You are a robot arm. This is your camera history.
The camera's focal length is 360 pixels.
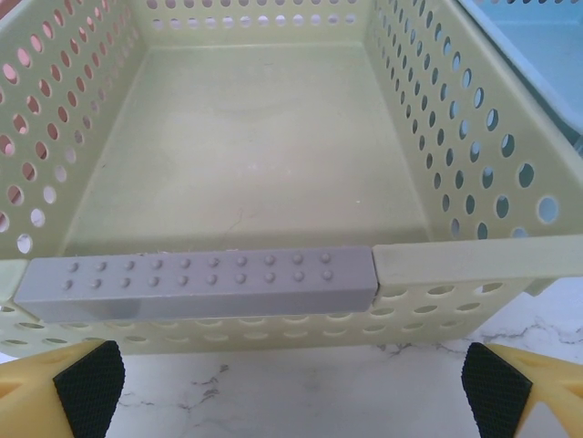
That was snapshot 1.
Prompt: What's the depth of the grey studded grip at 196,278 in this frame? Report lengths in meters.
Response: 0.091

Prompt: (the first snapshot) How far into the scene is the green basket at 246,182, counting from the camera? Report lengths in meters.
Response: 0.209

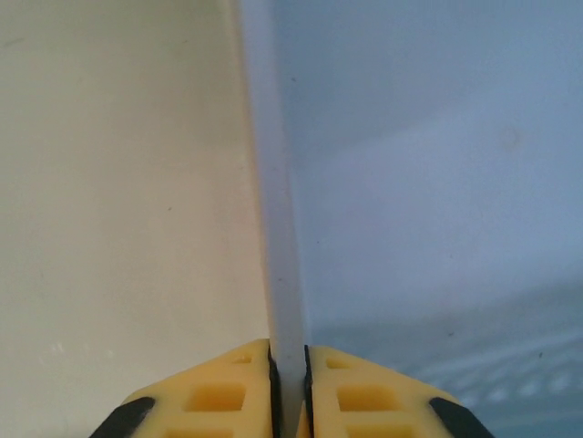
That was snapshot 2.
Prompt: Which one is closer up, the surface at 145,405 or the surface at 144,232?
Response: surface at 145,405

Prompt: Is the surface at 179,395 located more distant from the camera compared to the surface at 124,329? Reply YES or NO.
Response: NO

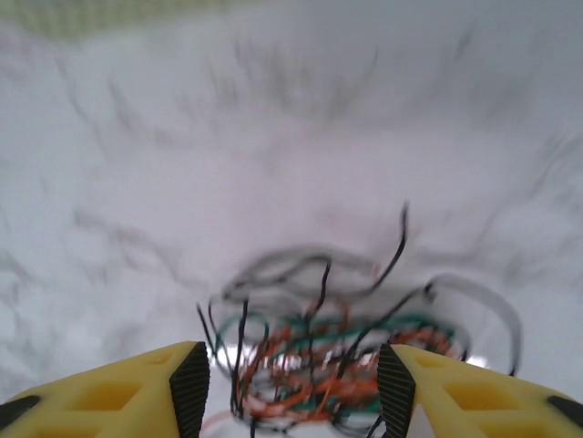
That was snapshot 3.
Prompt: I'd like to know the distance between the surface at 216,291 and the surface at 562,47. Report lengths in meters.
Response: 0.259

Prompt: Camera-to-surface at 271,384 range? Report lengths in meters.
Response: 0.251

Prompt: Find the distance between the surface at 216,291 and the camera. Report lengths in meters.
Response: 0.260

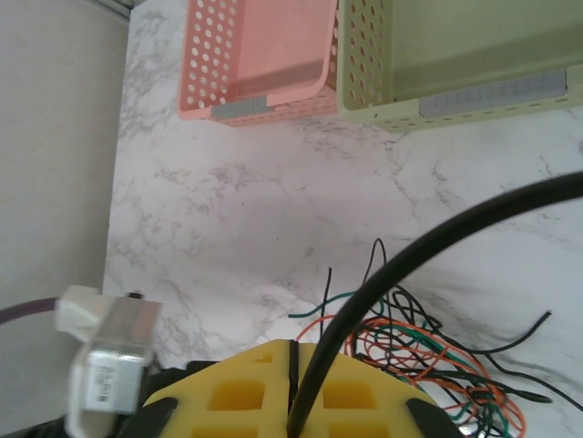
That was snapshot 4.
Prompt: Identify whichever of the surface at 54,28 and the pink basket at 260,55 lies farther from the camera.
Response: surface at 54,28

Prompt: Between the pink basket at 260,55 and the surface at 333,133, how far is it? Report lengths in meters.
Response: 0.162

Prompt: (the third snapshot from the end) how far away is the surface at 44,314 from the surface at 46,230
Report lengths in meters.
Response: 0.037

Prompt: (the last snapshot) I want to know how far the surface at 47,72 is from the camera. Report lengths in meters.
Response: 0.640

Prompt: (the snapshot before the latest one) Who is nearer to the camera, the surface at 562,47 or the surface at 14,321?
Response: surface at 562,47

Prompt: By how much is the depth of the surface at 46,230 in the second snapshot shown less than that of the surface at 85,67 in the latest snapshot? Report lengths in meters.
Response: 0.540

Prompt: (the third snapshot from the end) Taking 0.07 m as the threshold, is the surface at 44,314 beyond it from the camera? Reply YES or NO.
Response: YES

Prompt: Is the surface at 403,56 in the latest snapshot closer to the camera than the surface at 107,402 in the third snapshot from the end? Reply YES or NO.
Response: NO

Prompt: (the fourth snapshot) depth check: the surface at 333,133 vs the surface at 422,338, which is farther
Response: surface at 333,133

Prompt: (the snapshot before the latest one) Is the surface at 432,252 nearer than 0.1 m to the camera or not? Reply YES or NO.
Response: NO

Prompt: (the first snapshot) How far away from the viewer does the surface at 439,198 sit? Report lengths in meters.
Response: 0.181

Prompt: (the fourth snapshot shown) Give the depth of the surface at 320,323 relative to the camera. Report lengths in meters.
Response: 0.368

